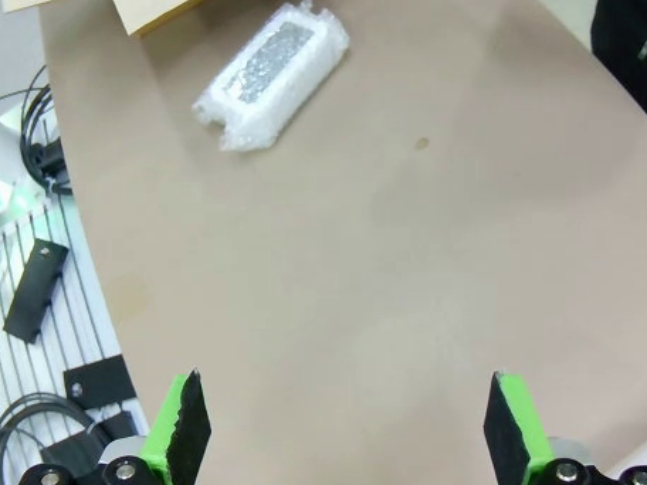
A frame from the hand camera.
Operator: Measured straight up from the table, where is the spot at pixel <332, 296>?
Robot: Around 0.0 inches.
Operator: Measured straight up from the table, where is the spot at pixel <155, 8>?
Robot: Around 4.4 inches.
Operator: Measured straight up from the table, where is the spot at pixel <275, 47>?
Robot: Around 2.1 inches.
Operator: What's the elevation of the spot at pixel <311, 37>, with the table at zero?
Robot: Around 2.0 inches.
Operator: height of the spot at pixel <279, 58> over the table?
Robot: Around 2.1 inches.
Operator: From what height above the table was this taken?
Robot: Around 17.4 inches.
